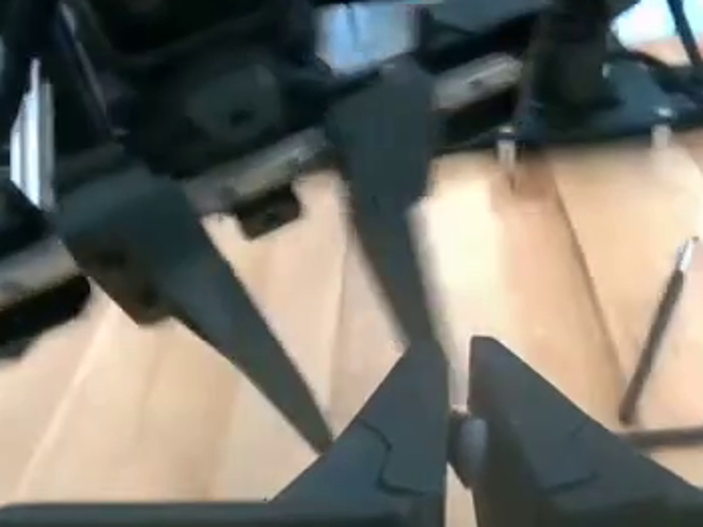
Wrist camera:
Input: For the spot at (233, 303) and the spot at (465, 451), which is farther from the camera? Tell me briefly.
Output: Farther: the spot at (233, 303)
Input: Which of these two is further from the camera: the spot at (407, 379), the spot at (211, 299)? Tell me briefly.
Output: Looks like the spot at (211, 299).
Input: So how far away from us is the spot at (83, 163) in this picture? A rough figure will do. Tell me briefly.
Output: Estimated at 17 centimeters.
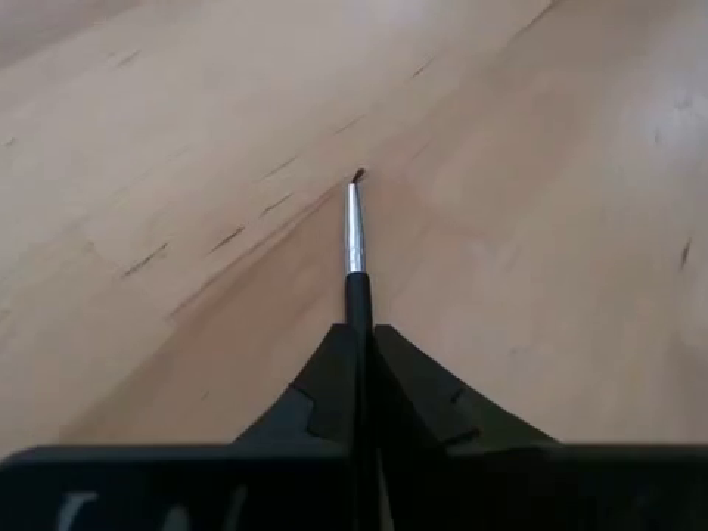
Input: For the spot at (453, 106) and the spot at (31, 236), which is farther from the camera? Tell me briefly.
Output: Farther: the spot at (453, 106)
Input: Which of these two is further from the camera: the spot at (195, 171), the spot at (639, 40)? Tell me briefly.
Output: Looks like the spot at (639, 40).
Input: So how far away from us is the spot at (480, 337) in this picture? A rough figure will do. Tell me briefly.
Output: Estimated at 10 centimeters.
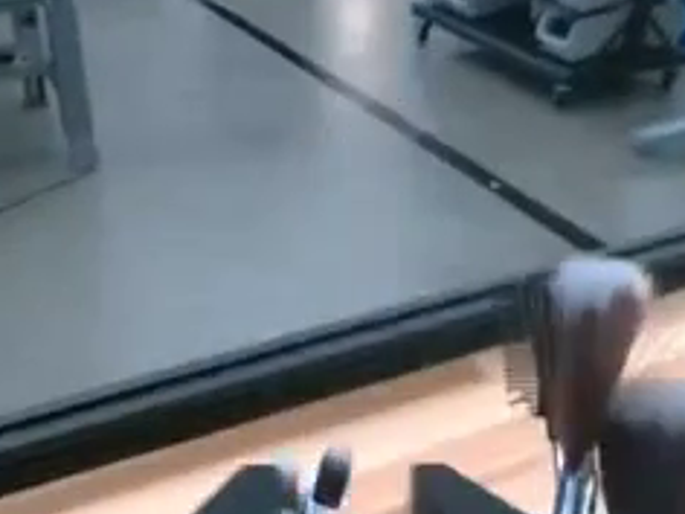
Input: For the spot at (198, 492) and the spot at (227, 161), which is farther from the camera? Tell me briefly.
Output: Farther: the spot at (227, 161)
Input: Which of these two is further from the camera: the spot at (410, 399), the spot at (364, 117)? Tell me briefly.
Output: Looks like the spot at (364, 117).
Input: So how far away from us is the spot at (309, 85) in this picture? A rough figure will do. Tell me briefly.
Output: Estimated at 321 centimeters.
